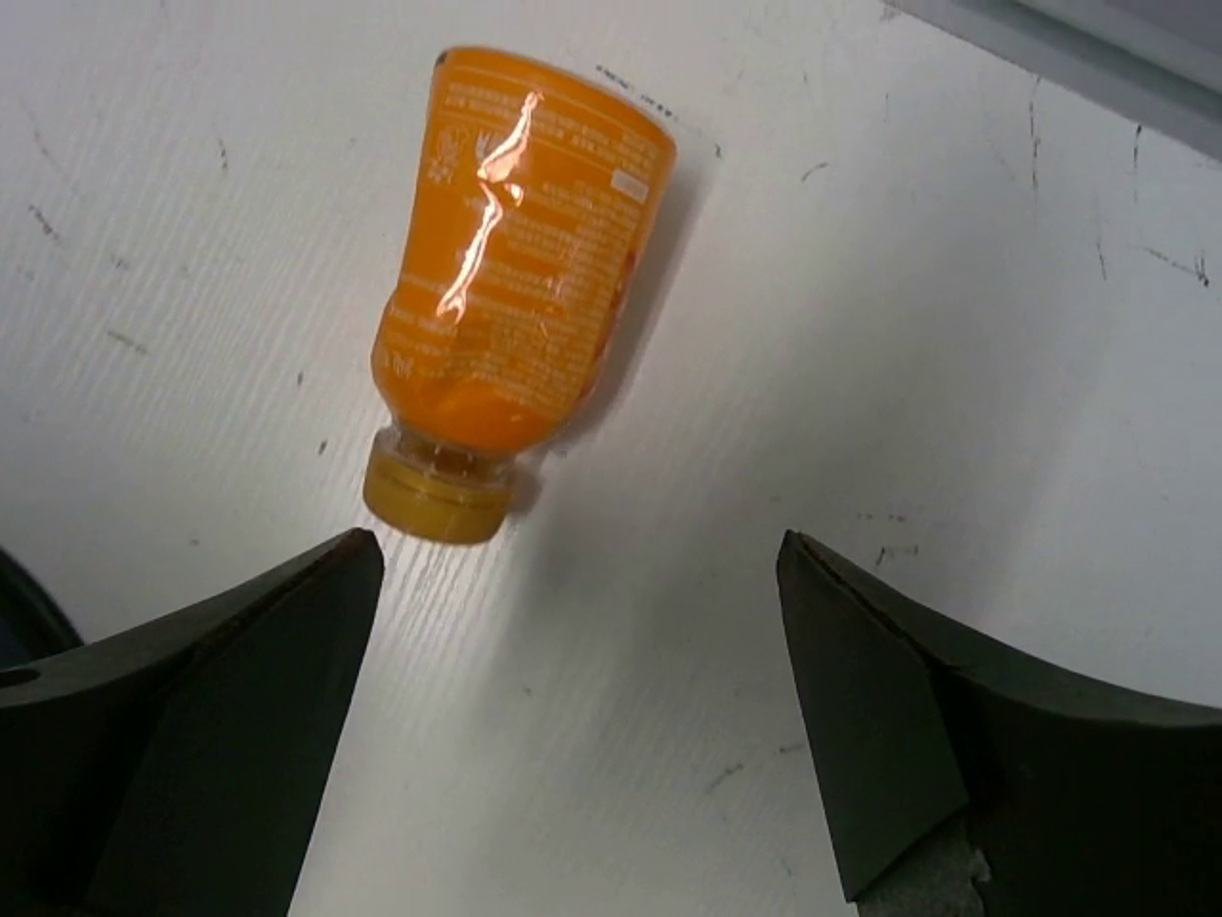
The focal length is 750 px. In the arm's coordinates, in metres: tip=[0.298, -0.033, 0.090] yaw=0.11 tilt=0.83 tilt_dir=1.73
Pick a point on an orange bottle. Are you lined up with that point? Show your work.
Orange bottle: pixel (545, 172)
Going straight down, the gripper lands at: (605, 509)
Gap right in the picture ≈ -0.010 m
Gap up in the picture ≈ 0.081 m
Picture right, in the arm's axes = (cos(yaw), sin(yaw)) = (cos(0.11), sin(0.11)) = (0.994, 0.110)
Picture up, in the arm's axes = (-sin(yaw), cos(yaw)) = (-0.110, 0.994)
Move = gap right × picture right + gap up × picture up = -0.010 × (0.994, 0.110) + 0.081 × (-0.110, 0.994) = (-0.019, 0.079) m
Target = tip + move = (0.298, -0.033) + (-0.019, 0.079) = (0.279, 0.046) m
Length of the move = √((-0.019)² + 0.079²) = 0.081 m
Lined up (within 0.02 m)? 0.081 ≥ 0.02, so no
